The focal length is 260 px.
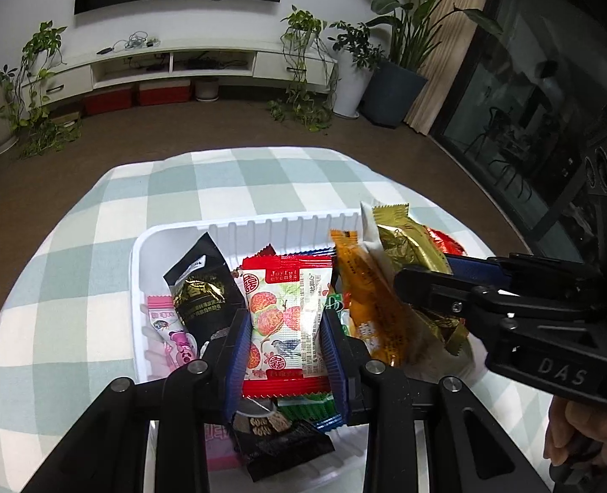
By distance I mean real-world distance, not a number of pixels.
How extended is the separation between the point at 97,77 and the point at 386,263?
5.619 ft

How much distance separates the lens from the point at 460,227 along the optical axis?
1.142 feet

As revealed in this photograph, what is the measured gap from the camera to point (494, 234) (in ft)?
4.704

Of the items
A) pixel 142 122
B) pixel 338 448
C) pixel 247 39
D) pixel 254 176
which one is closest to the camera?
pixel 338 448

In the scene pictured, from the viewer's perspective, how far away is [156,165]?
27.1cm

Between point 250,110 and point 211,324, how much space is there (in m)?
1.573

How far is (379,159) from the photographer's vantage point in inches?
57.52

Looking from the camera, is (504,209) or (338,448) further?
(504,209)

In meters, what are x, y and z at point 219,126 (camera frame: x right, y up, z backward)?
(-0.428, 0.632, -1.218)

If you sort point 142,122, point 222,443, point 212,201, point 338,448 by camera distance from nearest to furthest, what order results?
point 222,443
point 338,448
point 212,201
point 142,122

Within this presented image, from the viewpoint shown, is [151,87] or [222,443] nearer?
[222,443]

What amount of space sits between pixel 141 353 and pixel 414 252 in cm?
15.4

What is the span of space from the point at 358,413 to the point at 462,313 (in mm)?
64

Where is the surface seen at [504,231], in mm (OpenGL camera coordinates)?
(1518, 115, -1536)

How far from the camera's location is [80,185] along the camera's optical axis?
29.24 inches

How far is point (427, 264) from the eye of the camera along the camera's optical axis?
120mm

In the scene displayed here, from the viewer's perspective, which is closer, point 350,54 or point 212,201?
point 212,201

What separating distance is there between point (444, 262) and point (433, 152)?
2.237 m

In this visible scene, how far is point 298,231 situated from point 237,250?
54 mm

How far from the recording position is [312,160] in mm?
342

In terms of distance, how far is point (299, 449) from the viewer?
0.100 m

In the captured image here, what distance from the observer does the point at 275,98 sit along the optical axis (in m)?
1.577

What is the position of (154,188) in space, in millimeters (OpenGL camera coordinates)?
(-150, 60, -231)
